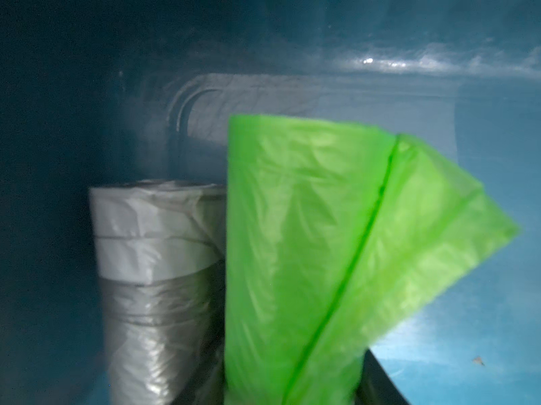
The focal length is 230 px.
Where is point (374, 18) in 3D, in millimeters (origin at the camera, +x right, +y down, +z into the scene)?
(39, -65, 82)

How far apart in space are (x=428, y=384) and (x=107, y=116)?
0.636 ft

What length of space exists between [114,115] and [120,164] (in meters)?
0.019

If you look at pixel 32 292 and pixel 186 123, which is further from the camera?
pixel 186 123

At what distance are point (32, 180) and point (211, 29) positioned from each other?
77 mm

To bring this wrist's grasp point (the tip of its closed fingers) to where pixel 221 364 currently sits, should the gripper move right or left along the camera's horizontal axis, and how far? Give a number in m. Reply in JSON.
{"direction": "left", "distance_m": 0.021}

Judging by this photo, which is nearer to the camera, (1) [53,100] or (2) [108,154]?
(1) [53,100]

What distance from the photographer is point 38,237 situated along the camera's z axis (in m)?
0.076

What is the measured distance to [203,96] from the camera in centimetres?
10.2

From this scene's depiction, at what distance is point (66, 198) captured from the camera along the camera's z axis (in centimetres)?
8.4

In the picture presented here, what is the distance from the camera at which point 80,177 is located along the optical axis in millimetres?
88

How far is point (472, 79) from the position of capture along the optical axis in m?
0.093

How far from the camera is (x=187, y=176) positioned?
10.6 cm

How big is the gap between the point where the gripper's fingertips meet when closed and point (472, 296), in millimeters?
95

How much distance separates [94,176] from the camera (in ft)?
0.305

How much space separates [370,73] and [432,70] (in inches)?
1.05

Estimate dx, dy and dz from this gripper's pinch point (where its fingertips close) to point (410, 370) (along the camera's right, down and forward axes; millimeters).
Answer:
(66, 32, 19)

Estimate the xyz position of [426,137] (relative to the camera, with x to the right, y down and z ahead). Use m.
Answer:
(0.071, -0.028, 0.098)

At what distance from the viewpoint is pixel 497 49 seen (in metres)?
0.087

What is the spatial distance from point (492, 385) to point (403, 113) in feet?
0.466

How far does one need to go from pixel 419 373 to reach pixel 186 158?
0.155 m

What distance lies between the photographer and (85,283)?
93mm

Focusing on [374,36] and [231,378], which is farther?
[374,36]

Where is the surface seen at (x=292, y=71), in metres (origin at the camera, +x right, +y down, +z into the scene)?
(0.010, -0.053, 0.098)

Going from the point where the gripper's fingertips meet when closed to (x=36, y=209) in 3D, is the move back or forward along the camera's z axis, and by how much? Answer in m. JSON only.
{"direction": "back", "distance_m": 0.020}
